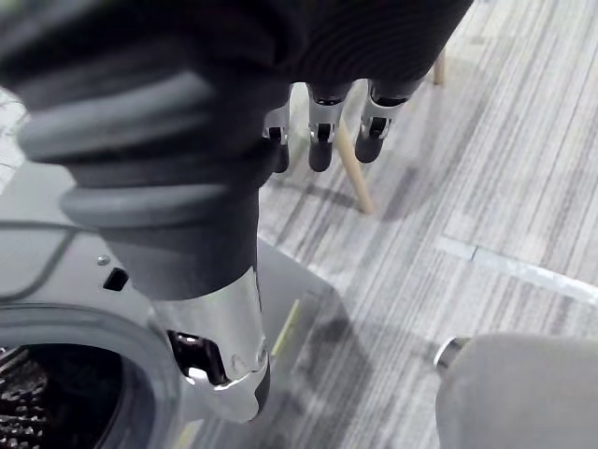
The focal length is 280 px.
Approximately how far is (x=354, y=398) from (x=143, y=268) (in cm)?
52.5

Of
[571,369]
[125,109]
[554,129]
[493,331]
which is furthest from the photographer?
[554,129]

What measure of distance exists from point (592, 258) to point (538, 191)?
133 mm

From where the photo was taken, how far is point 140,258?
75 mm

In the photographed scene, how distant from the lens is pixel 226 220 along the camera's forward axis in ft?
0.236

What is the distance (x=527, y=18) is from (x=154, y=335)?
0.938m

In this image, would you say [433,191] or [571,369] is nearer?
[571,369]

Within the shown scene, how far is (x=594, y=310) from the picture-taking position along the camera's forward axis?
0.411 metres

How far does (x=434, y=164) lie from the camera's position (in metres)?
0.586

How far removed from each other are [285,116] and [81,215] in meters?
0.088

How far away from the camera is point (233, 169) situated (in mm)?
62

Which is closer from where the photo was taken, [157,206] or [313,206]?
[157,206]

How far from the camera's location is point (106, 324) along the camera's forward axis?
0.705 feet

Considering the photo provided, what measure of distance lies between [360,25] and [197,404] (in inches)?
15.34

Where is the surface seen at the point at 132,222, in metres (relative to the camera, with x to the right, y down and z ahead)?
(-0.037, -0.003, 0.066)

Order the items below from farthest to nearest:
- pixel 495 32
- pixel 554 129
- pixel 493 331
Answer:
pixel 495 32 → pixel 554 129 → pixel 493 331

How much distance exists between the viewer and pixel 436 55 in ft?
0.249

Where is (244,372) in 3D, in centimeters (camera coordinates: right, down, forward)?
(-1.8, 5.5, 11.3)

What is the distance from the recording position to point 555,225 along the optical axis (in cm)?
46.6

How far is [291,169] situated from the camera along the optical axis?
0.733 metres

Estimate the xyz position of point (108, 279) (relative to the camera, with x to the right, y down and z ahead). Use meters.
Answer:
(-0.130, 0.032, 0.203)

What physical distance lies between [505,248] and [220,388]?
1.783ft

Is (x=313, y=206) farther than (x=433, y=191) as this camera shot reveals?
Yes
